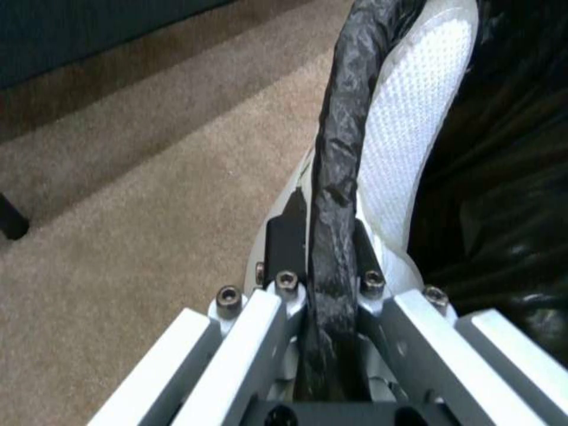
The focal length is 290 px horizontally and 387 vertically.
Between the point at 273,99 and the point at 125,131, the one lying at greater depth is the point at 273,99.
The camera sees the point at 452,62 at a depth of 14.7 cm.
The point at 214,396 has a depth from the camera of 6.3 cm.
The photo places the point at 147,407 at a depth of 6.3 cm.
The camera depth at the point at 69,257 is 39.0 cm.
The camera sees the point at 151,387 at a depth of 6.7 cm.
